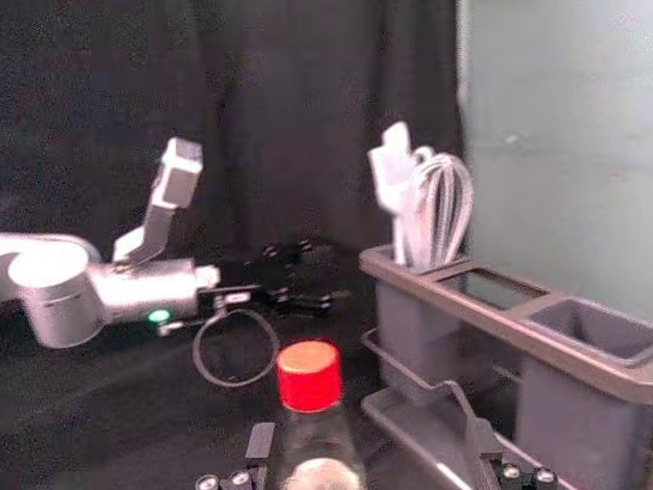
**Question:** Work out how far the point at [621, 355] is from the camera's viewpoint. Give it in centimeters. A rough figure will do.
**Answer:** 26 cm

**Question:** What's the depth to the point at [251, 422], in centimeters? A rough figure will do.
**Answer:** 44 cm

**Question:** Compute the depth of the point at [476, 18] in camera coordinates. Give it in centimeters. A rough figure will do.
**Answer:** 90 cm

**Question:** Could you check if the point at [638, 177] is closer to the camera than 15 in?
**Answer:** no

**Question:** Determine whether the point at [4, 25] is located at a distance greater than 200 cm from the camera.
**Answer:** no

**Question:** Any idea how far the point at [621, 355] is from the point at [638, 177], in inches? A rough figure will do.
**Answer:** 23 in

